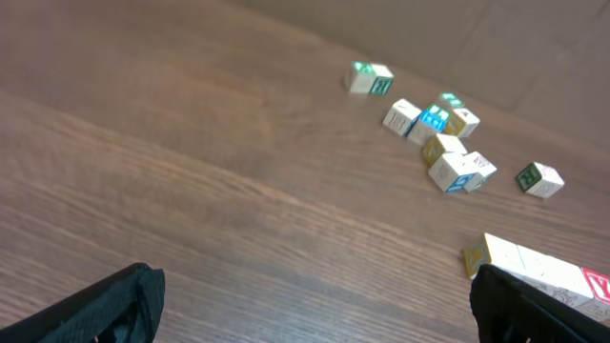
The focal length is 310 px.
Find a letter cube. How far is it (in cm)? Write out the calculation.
Position in the image: (369, 79)
Opposite edges: (346, 76), (393, 80)
Size in pixels = √((393 − 346)² + (80 − 76)²) = 47 px
Real size ≈ 6.6 cm
Distance = focal length × real size ÷ size in pixels = 310 × 6.6 ÷ 47 = 43.5 cm
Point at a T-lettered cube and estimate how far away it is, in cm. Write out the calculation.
Position in the image: (538, 179)
Opposite edges: (528, 165), (550, 195)
Size in pixels = √((550 − 528)² + (195 − 165)²) = 37 px
Real size ≈ 4.3 cm
Distance = focal length × real size ÷ size in pixels = 310 × 4.3 ÷ 37 = 36.0 cm
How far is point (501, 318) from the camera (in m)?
0.074
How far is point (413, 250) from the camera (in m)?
0.261
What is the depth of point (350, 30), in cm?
53.8
